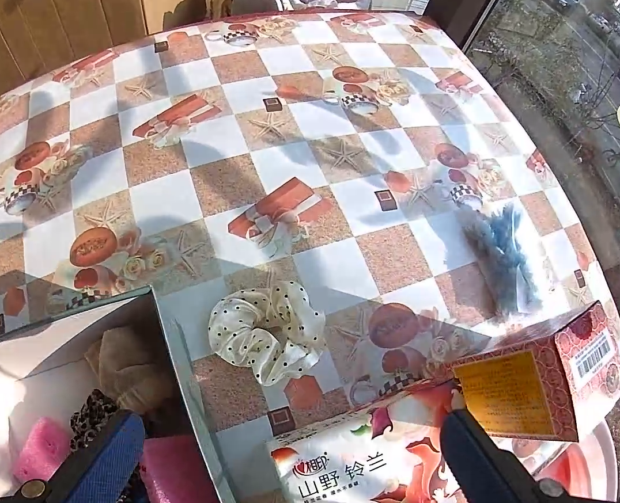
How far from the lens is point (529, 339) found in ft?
0.688

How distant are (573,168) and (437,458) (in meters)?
0.710

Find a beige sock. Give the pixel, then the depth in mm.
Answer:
[127, 362], 216 mm

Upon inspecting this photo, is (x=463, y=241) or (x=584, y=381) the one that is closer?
(x=584, y=381)

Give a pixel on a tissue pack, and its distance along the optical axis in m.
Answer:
[370,483], 0.202 m

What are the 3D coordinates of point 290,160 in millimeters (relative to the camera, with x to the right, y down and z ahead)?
(-21, -100, 377)

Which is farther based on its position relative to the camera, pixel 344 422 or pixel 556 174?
pixel 556 174

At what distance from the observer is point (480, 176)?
0.426 m

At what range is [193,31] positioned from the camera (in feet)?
1.453

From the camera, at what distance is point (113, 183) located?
0.331 metres

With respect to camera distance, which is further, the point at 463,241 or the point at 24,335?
the point at 463,241

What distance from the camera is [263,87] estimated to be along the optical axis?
1.373 feet

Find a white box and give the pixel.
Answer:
(185, 378)

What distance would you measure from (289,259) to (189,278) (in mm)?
94

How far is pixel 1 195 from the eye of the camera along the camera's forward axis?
30.2cm

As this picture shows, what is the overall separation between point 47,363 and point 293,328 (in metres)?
0.217

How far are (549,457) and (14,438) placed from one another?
0.568 m

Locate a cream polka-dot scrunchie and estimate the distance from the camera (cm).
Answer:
(266, 331), 28.0 cm

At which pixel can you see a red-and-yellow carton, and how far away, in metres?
(542,378), 0.189 metres

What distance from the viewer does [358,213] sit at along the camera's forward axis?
36.4cm

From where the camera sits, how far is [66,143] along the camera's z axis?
343 mm

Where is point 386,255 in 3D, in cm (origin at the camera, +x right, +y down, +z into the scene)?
(7.7, 0.3, 35.0)
